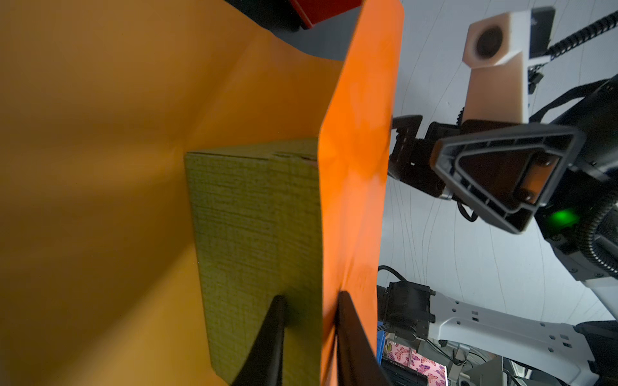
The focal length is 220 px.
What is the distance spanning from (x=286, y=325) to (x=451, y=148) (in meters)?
0.135

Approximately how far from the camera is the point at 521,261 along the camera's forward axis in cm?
60.3

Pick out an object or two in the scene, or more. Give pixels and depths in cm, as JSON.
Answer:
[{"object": "olive gift box", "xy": [254, 214], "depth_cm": 8.3}]

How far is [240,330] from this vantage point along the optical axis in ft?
0.343

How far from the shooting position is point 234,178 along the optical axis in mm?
84

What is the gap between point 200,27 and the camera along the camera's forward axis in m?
0.094

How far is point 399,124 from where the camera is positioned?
0.224 m

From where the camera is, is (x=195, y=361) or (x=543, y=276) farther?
(x=543, y=276)

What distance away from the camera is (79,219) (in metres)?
0.068

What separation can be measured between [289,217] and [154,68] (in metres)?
0.073

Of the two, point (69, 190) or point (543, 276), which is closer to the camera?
point (69, 190)

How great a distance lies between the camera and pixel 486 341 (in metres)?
0.355

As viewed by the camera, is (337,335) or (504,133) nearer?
(337,335)

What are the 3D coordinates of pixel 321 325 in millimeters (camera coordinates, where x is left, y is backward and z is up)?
(-5, -70, -42)

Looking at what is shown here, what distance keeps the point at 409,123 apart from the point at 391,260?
0.655 metres

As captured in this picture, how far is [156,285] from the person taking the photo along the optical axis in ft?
0.301

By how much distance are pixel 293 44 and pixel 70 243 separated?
16.5cm

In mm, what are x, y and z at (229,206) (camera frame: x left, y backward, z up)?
(32, -89, -8)
